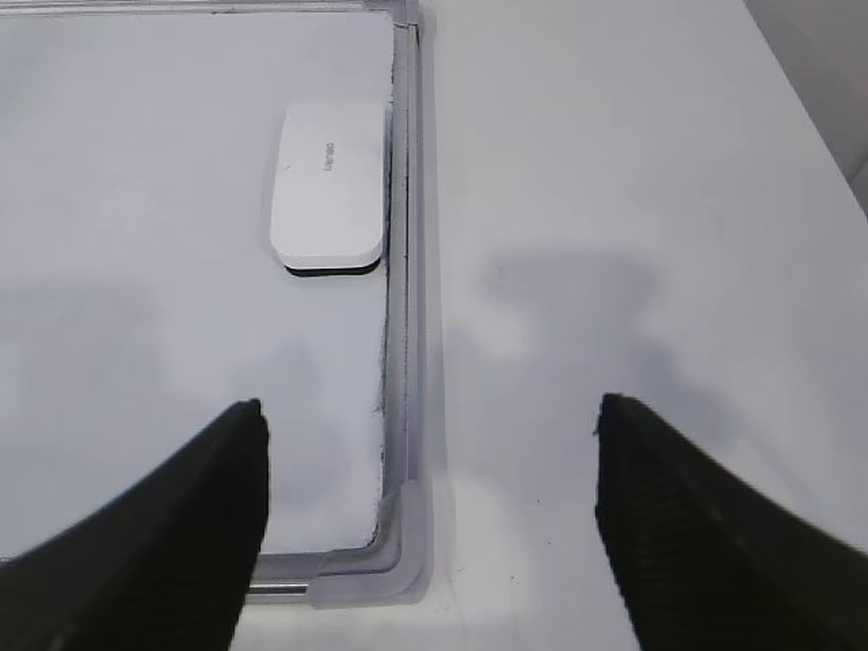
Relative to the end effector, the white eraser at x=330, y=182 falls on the left.
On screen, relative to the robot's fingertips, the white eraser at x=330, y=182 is higher.
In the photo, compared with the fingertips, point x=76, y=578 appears lower.
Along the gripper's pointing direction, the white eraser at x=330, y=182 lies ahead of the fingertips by 286mm.
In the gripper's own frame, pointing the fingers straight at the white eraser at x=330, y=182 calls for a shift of 54mm to the left and 25mm down.
